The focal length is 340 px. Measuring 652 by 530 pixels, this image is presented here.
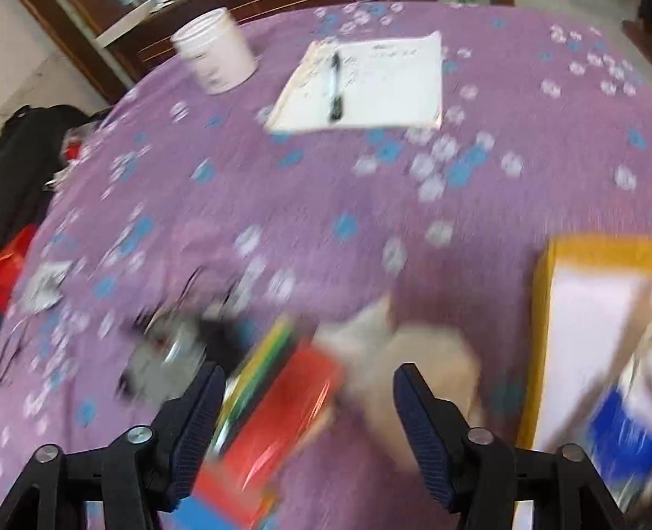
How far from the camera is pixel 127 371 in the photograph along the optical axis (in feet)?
0.572

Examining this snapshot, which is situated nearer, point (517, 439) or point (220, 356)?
point (517, 439)

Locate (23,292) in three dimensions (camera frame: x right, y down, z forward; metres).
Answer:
(-0.456, 0.036, 0.356)

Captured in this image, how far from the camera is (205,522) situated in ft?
0.477

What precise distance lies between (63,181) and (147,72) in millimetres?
994

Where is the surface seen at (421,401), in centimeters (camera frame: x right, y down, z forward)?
(2.8, 3.9, 8.9)

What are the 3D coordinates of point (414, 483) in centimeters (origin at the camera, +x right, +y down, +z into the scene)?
(4.9, 11.6, 15.0)

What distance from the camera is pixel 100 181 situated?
0.413 metres

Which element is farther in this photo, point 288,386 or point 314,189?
point 314,189

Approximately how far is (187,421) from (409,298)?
153mm

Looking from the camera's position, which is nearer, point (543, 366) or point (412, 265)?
point (543, 366)

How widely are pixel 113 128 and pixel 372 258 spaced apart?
0.538 meters

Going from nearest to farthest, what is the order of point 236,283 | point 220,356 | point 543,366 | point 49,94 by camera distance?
point 543,366 < point 220,356 < point 236,283 < point 49,94

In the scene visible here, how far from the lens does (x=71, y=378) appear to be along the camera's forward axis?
0.254 metres

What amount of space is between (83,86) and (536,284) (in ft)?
6.320

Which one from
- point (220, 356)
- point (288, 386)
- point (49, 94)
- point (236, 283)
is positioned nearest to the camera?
point (288, 386)

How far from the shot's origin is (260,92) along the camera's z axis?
1.230ft

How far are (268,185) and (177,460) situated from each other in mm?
250

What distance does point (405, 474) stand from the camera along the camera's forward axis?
153 mm

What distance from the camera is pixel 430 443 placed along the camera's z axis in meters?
0.077

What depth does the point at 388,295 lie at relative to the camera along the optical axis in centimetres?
20.7

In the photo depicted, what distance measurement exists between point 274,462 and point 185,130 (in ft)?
1.328

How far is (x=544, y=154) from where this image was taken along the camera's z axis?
224mm
